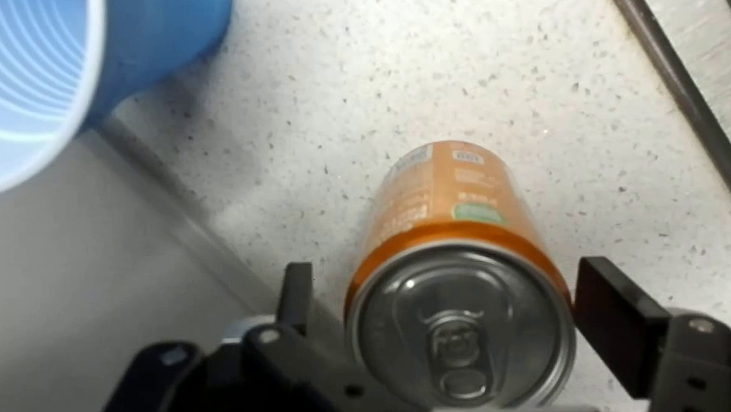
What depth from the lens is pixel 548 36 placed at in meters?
0.21

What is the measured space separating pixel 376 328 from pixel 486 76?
4.46 inches

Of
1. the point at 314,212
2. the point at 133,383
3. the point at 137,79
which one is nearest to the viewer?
the point at 133,383

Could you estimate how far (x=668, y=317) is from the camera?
12.7 cm

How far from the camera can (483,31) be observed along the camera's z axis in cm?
20.9

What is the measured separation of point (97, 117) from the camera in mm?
120

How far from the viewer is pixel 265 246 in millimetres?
246

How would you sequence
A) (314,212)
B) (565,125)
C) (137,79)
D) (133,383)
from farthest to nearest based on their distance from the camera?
(314,212)
(565,125)
(137,79)
(133,383)

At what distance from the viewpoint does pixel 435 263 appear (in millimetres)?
139

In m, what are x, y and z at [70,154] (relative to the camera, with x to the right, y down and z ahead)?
(-0.127, -0.022, 0.239)

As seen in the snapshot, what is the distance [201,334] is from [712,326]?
21.0 centimetres

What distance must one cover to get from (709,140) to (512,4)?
8.8 cm

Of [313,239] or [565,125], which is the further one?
[313,239]

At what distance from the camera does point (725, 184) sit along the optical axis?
0.714ft

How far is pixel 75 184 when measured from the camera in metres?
0.24

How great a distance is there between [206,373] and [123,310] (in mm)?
176

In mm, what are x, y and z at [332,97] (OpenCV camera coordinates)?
(-13, -43, 222)

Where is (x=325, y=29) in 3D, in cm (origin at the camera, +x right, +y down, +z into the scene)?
(-1.5, -6.7, 21.5)

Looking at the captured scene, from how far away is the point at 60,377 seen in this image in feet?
0.92

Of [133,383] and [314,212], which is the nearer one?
[133,383]

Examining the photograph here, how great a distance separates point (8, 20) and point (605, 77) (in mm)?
203

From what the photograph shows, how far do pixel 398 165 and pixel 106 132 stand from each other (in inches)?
4.65
